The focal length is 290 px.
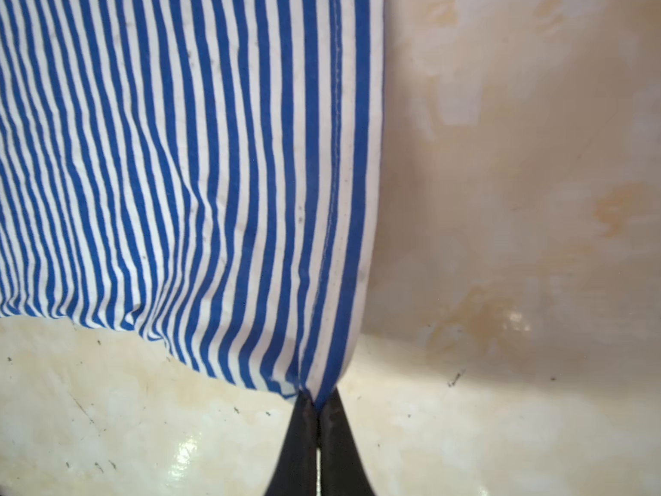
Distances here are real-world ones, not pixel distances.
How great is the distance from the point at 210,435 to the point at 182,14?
7.22 inches

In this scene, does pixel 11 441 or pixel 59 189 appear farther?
pixel 11 441

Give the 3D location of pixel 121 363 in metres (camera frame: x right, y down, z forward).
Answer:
(-0.117, 0.060, 0.159)

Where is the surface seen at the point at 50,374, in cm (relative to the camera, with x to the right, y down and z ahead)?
(-17.7, 7.5, 17.8)

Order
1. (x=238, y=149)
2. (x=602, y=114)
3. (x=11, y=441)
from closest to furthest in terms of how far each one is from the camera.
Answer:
1. (x=602, y=114)
2. (x=238, y=149)
3. (x=11, y=441)

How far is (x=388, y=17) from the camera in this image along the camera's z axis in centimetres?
9.1

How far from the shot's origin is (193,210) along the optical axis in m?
0.121

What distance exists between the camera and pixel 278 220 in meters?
0.114

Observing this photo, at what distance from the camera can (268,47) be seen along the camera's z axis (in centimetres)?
10.0

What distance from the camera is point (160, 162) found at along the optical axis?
0.394 ft

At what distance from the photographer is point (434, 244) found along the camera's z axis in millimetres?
105

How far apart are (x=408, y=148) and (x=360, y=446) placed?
0.392 ft

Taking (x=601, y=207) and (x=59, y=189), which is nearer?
(x=601, y=207)

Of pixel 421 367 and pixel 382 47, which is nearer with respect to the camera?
pixel 382 47

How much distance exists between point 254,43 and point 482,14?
0.245 ft

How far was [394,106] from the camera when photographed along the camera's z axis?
0.097 metres

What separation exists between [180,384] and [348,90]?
154 millimetres

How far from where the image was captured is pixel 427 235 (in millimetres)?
105

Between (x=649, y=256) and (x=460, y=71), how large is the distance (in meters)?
0.077

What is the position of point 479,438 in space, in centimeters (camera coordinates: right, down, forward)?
(5.7, 6.8, 11.8)

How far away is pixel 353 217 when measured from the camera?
107 millimetres

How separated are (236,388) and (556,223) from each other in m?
0.146

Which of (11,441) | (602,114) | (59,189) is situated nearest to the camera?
(602,114)
